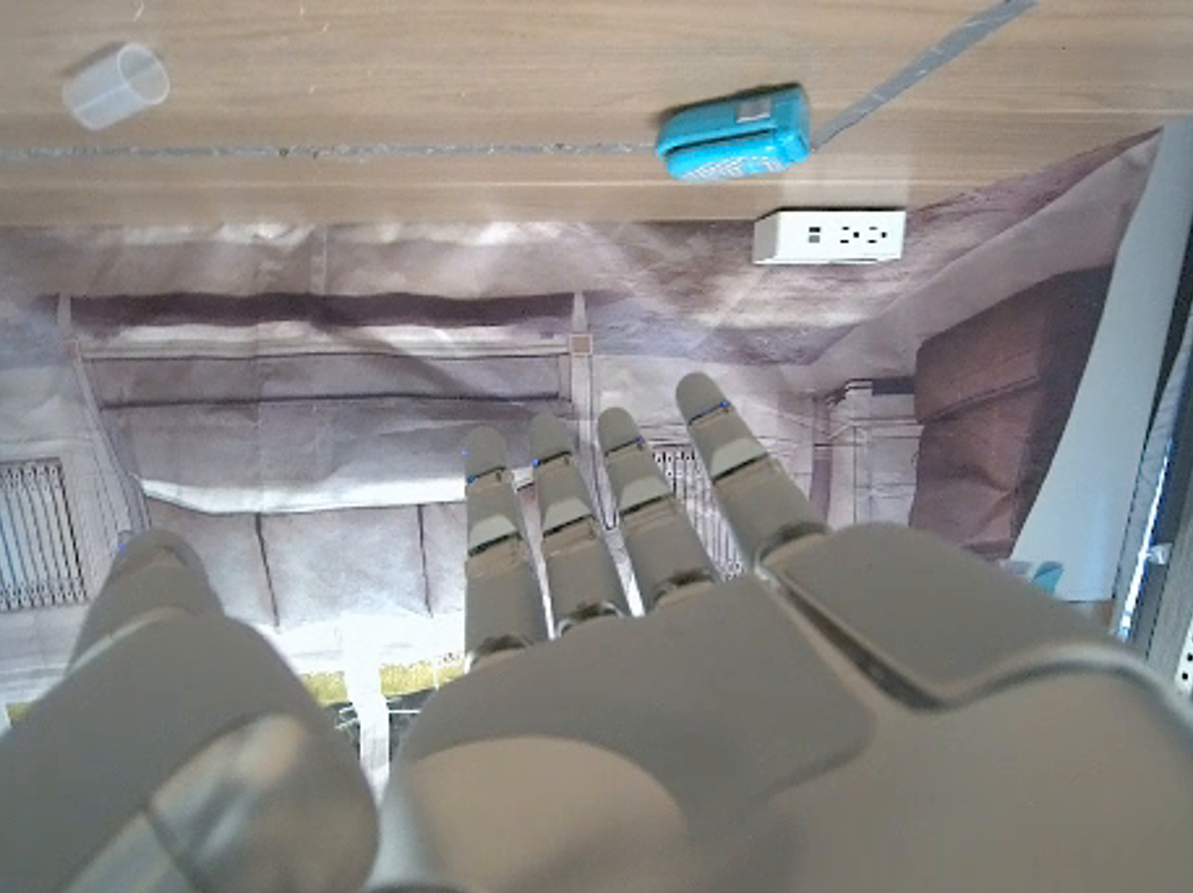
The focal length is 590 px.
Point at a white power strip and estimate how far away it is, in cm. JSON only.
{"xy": [805, 236], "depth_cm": 61.9}
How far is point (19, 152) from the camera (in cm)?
41.9
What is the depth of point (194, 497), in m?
0.685
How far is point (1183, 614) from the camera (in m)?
1.405
